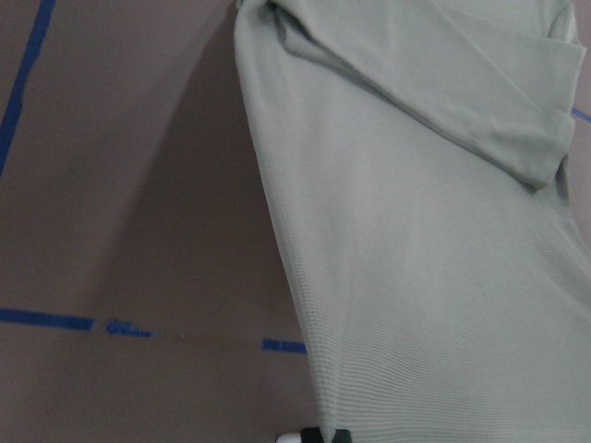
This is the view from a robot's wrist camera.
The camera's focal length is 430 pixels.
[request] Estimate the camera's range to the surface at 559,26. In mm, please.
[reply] I'd estimate 568 mm.
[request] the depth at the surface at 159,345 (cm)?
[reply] The camera is 33.8 cm from the surface at 159,345.
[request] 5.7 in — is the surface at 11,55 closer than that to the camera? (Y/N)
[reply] N.
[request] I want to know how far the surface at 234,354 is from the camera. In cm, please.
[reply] The camera is 36.2 cm from the surface at 234,354.
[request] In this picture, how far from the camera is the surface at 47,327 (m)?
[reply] Around 0.306 m.
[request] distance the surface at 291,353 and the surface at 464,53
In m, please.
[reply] Just about 0.370 m.
